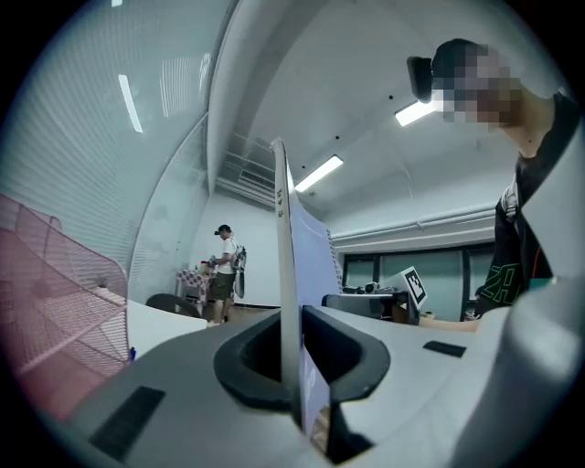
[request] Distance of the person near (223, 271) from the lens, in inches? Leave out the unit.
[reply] 75.2
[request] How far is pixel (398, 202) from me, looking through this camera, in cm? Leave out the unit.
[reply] 222.2
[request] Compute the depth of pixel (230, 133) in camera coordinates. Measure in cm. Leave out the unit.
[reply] 212.1
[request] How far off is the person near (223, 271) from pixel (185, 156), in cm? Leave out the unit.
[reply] 157.9
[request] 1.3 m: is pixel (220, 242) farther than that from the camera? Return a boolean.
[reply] true
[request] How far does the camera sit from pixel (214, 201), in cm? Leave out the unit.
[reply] 290.1
